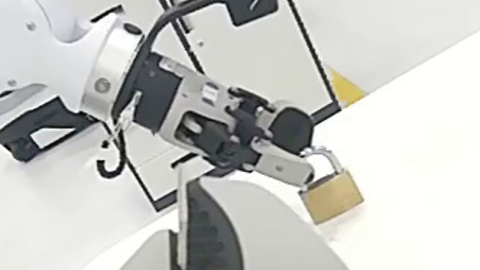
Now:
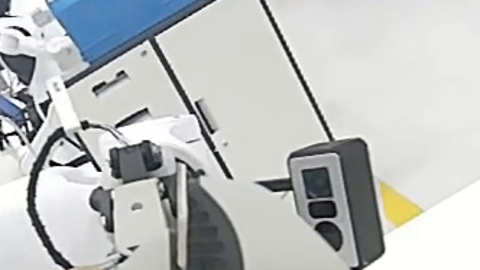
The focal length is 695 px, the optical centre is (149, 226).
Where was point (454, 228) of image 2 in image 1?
[422, 98]
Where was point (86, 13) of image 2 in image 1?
out of view
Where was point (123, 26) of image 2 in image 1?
out of view
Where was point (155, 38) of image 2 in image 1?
out of view
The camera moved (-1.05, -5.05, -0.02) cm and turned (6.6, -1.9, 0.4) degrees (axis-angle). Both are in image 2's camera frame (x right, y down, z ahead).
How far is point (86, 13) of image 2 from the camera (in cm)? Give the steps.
Match in image 1: out of view, so can't triangulate
Estimated depth ≈ 200.6 cm
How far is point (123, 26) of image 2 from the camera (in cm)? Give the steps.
Match in image 1: out of view, so can't triangulate
Estimated depth ≈ 200.6 cm
